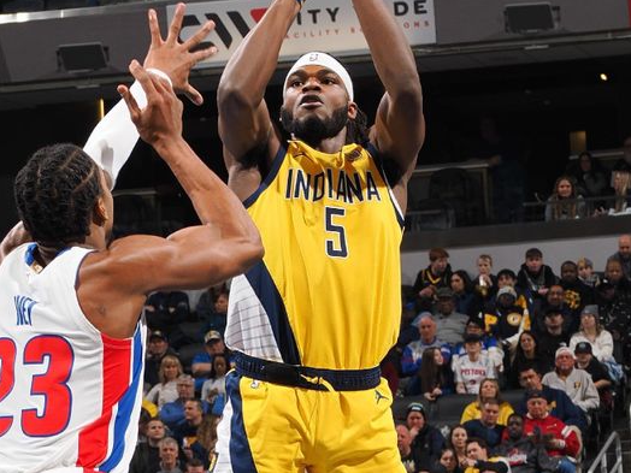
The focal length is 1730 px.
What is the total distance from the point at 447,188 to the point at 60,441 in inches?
704

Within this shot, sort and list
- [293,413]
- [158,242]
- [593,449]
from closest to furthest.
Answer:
[158,242], [293,413], [593,449]

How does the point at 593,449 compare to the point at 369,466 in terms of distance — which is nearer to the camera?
the point at 369,466

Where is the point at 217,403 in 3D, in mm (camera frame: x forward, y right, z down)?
(16223, -917, 1563)

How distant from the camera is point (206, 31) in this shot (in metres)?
5.02

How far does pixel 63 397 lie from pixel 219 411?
11.6m

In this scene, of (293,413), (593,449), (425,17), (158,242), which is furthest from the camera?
(425,17)

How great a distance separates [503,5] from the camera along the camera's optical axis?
21.2 meters

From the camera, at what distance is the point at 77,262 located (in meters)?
4.58

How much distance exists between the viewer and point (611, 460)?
17.0 m

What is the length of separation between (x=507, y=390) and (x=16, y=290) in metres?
12.3

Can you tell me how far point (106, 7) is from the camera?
22094mm

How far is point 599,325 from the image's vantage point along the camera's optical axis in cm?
1735

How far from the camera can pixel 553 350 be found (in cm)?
1689

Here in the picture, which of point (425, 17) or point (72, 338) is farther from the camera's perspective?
point (425, 17)

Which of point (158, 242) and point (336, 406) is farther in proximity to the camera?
point (336, 406)

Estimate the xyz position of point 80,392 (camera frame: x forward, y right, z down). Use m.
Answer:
(4.59, -0.62, 0.41)

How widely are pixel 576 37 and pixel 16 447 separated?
17.6 m

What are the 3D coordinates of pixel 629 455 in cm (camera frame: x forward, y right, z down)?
(1736, 312, 218)

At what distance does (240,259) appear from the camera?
450 centimetres

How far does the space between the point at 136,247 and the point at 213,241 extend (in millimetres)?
205

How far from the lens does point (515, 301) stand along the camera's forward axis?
17756mm

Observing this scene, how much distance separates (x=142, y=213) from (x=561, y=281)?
23.6 feet
